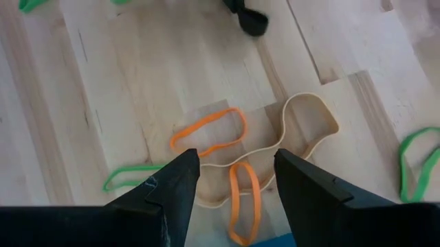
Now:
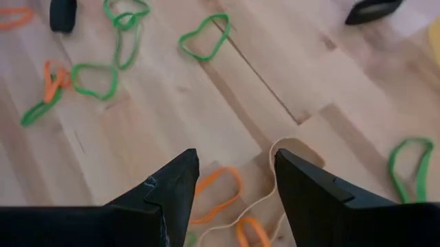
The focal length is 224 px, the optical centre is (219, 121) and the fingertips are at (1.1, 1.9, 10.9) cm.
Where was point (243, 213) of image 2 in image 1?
[241, 157]
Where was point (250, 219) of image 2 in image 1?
[246, 165]
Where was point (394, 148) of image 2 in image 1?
[412, 133]
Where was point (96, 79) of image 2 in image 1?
out of view
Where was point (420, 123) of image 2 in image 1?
out of view
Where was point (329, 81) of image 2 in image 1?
[370, 46]
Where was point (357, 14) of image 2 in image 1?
out of view
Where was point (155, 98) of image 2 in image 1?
[175, 16]
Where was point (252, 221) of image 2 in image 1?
[248, 168]
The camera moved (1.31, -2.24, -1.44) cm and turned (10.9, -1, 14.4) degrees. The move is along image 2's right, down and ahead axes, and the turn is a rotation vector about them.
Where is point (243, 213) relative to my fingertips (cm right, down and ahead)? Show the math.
Match in image 1: (241, 157)
Lens distortion: small
With the camera's turn undone = (241, 157) rotated by (-10.9, 1, -14.4) degrees = (260, 195)
Parallax in y = 195 - 213 = -18 px
Pixels from centre = 195 - 121 = 74 px
Depth = (focal length · move down - pixels from centre · move ahead) / parallax = (224 · (-2.24) - 74 · (-1.44)) / (-18) = (-501.76 - (-106.56)) / (-18) = -395.2 / (-18) = 22.0 cm
Right of the camera = (x - centre x) · depth / focal length = (243 - 219) · 22.0 / 224 = 2.4 cm
Down from the camera = (y - centre y) · depth / focal length = (213 - 121) · 22.0 / 224 = 9.0 cm
Offset = (right, down, depth) - fingertips = (2.4, 9.0, 22.0) - (1.1, 1.9, 10.9) = (1.3, 7.1, 11.1) cm
Would closing now pinch that exact spot? no
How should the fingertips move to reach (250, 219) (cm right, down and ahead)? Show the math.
Match in image 1: (246, 165)
Lens distortion: small
With the camera's turn undone = (246, 165) rotated by (-10.9, 1, -14.4) degrees = (268, 202)
Parallax in x = 268 - 250 = 18 px
Pixels from centre = 268 - 219 = 49 px
Depth = (focal length · move right - pixels from centre · move ahead) / parallax = (224 · 1.31 - 49 · (-1.44)) / 18 = (293.44 - (-70.56)) / 18 = 364 / 18 = 20.2 cm
Right of the camera = (x - centre x) · depth / focal length = (250 - 219) · 20.2 / 224 = 2.8 cm
Down from the camera = (y - centre y) · depth / focal length = (219 - 121) · 20.2 / 224 = 8.8 cm
Offset = (right, down, depth) - fingertips = (2.8, 8.8, 20.2) - (1.1, 1.9, 10.9) = (1.7, 6.9, 9.3) cm
Would closing now pinch that exact spot? no
